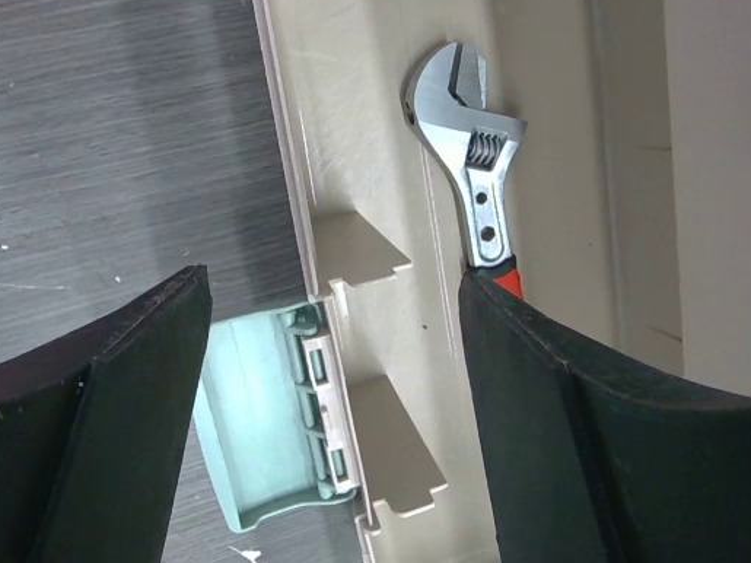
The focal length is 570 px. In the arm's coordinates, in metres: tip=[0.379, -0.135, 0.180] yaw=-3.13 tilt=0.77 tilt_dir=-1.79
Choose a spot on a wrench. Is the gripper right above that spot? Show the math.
Wrench: at (473, 140)
Where the gripper would land: (270, 207)
Error right in the image ≈ 0.105 m
Error up in the image ≈ 0.036 m
Image right, in the arm's axes = (cos(yaw), sin(yaw)) = (cos(-3.13), sin(-3.13)) = (-1.000, -0.012)
Image up, in the arm's axes = (-sin(yaw), cos(yaw)) = (0.012, -1.000)
Move = error right · image right + error up · image up = 0.105 · (-1.000, -0.012) + 0.036 · (0.012, -1.000) = (-0.105, -0.037) m
New position = tip + move = (0.379, -0.135) + (-0.105, -0.037) = (0.274, -0.172) m
Length of the move = √((-0.105)² + (-0.037)²) = 0.111 m
Lined up (within 0.02 m)? 0.111 ≥ 0.02, so no
